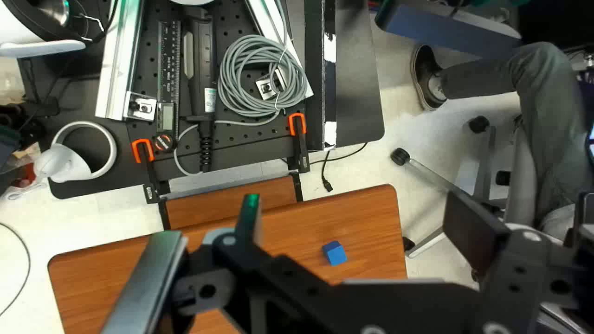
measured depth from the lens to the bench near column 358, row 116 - 62.0 centimetres
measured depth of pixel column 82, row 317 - 55.2 centimetres
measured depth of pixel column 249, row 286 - 10.1 centimetres
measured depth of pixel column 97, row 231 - 125.8 centimetres
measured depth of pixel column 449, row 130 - 144.3 centimetres
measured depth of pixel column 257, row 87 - 57.8 centimetres
